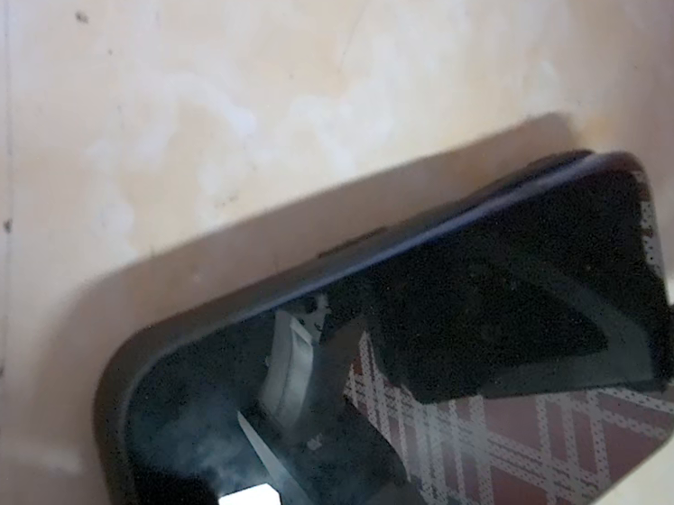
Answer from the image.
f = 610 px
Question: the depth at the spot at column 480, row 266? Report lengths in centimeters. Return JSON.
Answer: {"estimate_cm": 14.0}

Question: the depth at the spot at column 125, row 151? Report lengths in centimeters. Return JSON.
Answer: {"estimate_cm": 9.7}

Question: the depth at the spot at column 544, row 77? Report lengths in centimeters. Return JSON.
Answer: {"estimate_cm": 17.9}

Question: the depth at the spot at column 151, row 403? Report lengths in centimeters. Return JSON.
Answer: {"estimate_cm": 9.1}

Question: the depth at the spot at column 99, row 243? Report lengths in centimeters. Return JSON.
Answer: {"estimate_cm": 9.4}

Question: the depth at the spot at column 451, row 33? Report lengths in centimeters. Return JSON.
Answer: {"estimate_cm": 15.4}

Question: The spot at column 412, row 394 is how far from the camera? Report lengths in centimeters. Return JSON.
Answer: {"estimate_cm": 12.6}

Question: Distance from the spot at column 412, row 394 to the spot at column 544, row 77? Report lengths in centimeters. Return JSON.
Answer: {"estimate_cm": 9.5}

